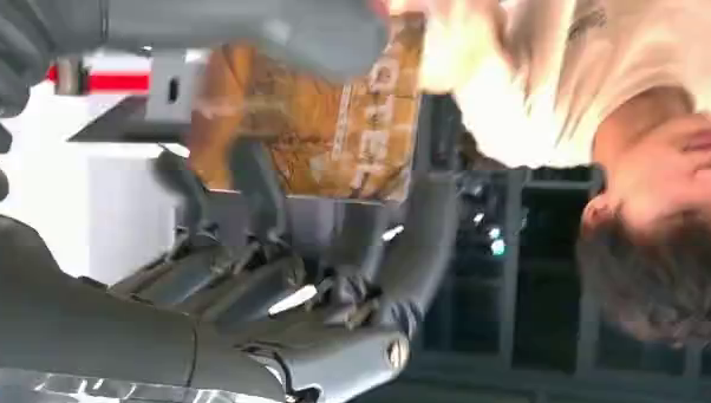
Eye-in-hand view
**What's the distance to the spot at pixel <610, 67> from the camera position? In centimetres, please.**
The spot at pixel <610, 67> sits about 62.5 cm away.

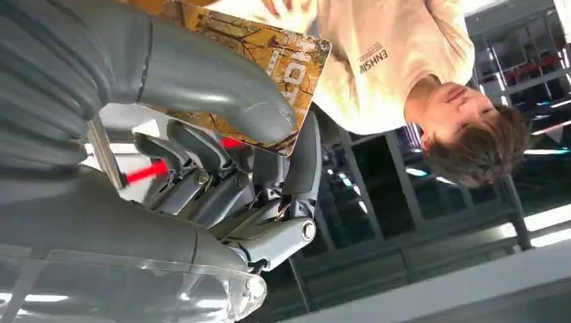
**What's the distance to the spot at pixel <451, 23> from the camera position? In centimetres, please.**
The spot at pixel <451, 23> sits about 80.1 cm away.

